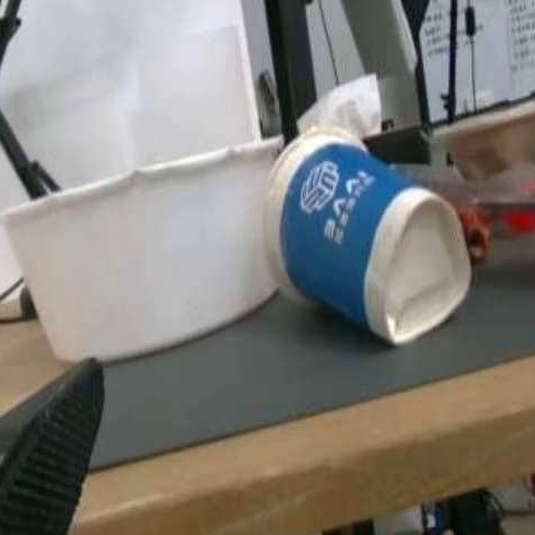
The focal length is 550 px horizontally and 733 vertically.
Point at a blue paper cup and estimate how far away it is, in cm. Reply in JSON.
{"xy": [363, 244], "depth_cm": 27.1}
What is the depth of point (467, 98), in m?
2.53
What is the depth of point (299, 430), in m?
0.22
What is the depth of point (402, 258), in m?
0.27
